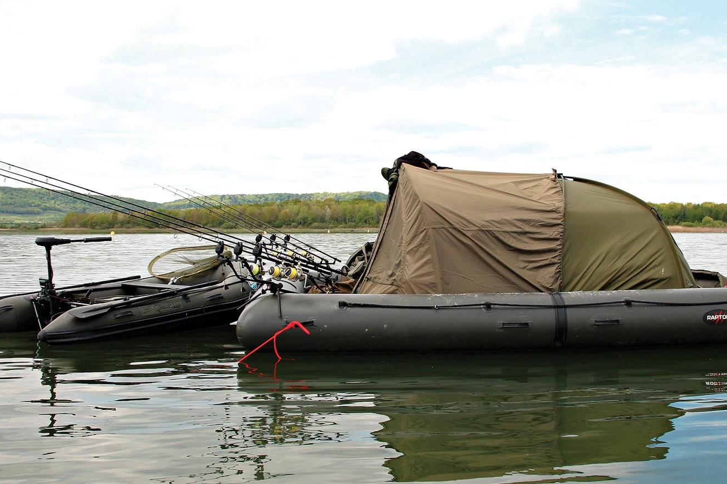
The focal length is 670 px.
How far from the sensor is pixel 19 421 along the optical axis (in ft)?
20.8

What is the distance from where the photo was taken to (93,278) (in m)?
19.9

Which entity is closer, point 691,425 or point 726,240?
point 691,425

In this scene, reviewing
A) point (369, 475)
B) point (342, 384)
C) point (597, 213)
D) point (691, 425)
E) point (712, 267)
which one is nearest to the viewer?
point (369, 475)

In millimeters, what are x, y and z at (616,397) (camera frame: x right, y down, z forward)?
(2590, 1590, 6659)

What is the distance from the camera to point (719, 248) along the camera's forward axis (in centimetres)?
3899

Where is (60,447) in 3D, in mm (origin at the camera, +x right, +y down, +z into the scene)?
(-2373, 1628, 5531)

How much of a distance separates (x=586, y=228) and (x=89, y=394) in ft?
21.6

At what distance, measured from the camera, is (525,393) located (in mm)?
6855

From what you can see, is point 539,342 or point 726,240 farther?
point 726,240

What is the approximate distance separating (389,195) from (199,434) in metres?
5.28

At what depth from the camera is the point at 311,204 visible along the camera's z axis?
262 feet

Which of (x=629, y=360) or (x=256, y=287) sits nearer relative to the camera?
(x=629, y=360)

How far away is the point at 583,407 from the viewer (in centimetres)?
625

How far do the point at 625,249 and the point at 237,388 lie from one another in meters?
5.60

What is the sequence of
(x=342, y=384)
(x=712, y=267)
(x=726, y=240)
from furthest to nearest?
(x=726, y=240), (x=712, y=267), (x=342, y=384)

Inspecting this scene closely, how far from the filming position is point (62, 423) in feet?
20.6

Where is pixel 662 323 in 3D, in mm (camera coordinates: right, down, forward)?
(3966, 1080, 8615)

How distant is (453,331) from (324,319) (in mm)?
1665

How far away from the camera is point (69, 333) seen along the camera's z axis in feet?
33.6

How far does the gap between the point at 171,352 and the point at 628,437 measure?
6.89 m

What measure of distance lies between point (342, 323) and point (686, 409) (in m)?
4.22

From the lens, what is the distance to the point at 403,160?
1035 centimetres
